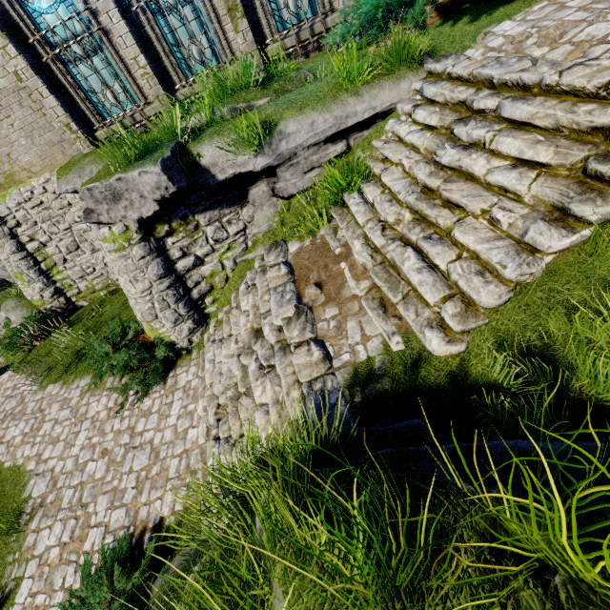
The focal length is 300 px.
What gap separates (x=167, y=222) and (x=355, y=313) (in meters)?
5.03

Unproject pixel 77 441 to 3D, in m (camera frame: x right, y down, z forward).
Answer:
(-5.59, 3.36, 7.50)

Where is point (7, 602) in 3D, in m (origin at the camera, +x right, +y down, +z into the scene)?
(-5.48, 5.48, 5.61)

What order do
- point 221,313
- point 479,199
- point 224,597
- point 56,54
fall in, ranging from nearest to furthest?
point 224,597 < point 479,199 < point 221,313 < point 56,54

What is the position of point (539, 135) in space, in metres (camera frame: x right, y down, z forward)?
(2.64, -1.90, 3.43)

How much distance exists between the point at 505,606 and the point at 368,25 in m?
10.3

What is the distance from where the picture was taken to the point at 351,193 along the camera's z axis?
19.4ft

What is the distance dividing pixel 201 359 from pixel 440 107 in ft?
23.1

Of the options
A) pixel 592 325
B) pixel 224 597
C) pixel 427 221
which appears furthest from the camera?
pixel 427 221

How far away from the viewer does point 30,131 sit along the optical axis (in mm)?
9742

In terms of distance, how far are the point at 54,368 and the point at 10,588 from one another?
231 inches

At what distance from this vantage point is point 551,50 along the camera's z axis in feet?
12.7

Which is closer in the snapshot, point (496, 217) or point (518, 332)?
point (518, 332)

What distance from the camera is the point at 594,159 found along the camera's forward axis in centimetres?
282

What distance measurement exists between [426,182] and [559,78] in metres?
1.65

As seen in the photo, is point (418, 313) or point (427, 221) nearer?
point (418, 313)

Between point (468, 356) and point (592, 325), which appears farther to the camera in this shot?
point (468, 356)

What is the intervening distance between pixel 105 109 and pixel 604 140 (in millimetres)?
12219

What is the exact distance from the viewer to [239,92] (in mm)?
7066

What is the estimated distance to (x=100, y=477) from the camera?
6.63 meters

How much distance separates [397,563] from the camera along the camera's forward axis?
1505 millimetres

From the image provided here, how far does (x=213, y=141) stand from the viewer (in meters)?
6.37

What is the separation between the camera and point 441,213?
3.95m
